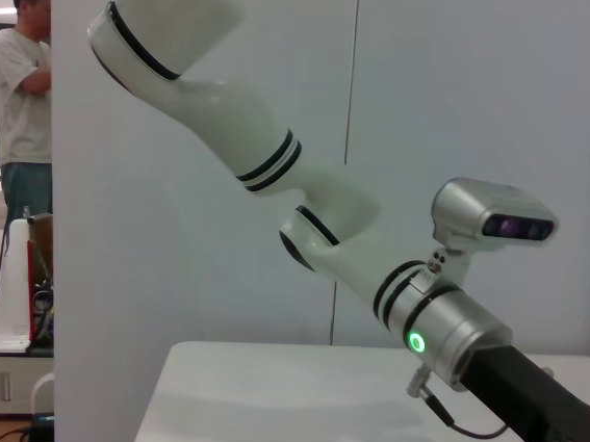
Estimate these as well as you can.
Which has more distance from the camera: the spot at (425, 330) or the spot at (282, 320)? Tell me briefly. The spot at (282, 320).
Please estimate how far the spot at (317, 231) lies from the spot at (282, 320). A rough figure will do. Tell me briefly. About 35 cm, straight-line.
What's the distance to the spot at (327, 150) from the camera position? A rough figure will do. Answer in a sentence. It's roughly 85 cm from the lens.
Tell me the distance from the viewpoint to the spot at (536, 33). A rough figure will do. Tell me briefly. 83 cm, roughly.
Does the spot at (317, 231) fall at a range of less than 100 cm from the camera? Return a boolean. true
the depth at the spot at (378, 153)? A rough figure will do. Tell me briefly. Around 85 cm.
Are the camera and the spot at (484, 143) separated by more than 200 cm? Return a boolean. false
